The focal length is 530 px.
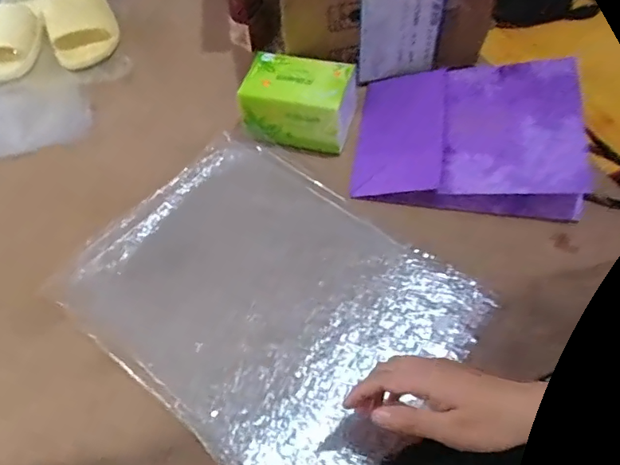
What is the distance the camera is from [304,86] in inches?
25.03

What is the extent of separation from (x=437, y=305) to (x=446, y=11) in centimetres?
38.0

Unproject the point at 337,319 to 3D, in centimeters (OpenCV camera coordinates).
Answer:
(2.9, 9.2, 55.6)

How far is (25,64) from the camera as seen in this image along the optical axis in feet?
2.512

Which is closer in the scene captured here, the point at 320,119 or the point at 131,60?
the point at 320,119

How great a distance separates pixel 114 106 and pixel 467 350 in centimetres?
56.8

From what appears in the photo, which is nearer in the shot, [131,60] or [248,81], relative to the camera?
[248,81]

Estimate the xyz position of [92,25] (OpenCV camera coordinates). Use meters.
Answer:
(-0.319, -0.305, 0.774)

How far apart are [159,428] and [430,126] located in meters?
0.450

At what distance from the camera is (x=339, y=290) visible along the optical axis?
57.4cm

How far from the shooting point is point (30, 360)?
527 millimetres

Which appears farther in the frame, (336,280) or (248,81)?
(248,81)

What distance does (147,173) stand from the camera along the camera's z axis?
746mm

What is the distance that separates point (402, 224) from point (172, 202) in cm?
27.8

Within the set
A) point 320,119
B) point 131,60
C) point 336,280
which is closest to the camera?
point 336,280

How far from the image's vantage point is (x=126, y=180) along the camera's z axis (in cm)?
73.1

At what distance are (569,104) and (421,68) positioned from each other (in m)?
0.205

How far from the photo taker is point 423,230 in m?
0.607

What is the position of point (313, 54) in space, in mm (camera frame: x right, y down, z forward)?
(5, -234, 692)

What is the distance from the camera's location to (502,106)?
0.654 m

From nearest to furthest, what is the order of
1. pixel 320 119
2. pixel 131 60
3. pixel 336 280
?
1. pixel 336 280
2. pixel 320 119
3. pixel 131 60

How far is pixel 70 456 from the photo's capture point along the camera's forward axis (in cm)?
48.8

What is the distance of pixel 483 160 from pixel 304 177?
0.213 m
